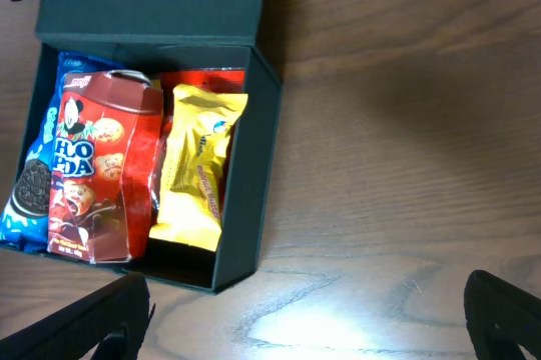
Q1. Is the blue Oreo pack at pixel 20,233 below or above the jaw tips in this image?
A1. above

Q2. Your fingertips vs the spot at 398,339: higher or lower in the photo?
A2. higher

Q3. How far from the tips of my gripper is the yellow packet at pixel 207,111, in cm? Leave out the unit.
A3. 17.7

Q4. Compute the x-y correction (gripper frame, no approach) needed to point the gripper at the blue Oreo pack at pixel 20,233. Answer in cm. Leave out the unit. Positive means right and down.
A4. -22.3, 7.4

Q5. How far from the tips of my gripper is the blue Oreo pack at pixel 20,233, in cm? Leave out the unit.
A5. 27.4

